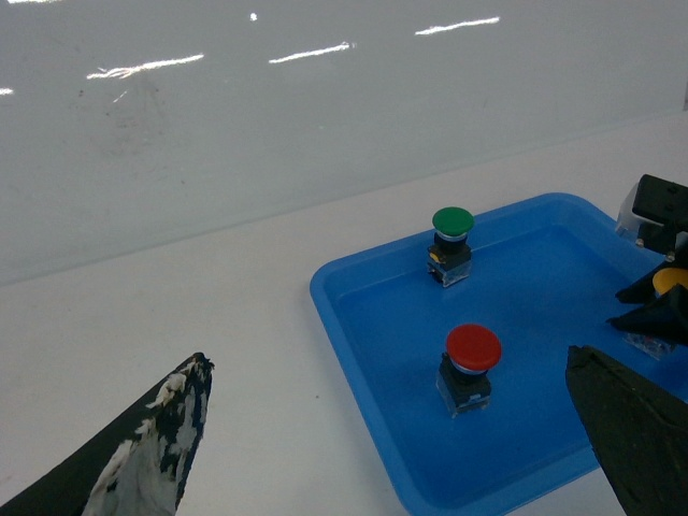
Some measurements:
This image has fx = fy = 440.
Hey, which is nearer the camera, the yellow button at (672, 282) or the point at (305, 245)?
yellow button at (672, 282)
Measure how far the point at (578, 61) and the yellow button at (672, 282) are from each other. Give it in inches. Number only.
16.8
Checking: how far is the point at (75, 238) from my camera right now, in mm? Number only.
522
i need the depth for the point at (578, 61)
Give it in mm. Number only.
612
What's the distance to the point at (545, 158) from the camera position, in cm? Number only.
60.4
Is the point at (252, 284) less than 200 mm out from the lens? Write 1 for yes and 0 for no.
0
